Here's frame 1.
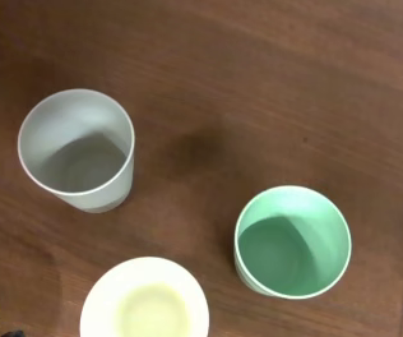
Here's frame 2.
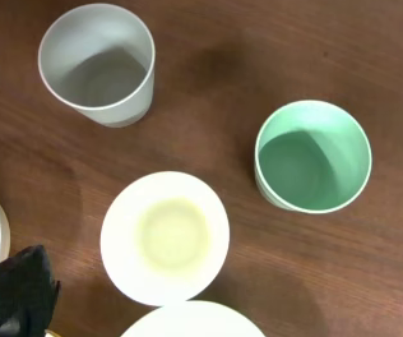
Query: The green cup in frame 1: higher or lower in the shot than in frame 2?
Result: lower
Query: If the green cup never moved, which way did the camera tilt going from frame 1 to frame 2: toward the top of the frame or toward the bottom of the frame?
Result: toward the bottom of the frame
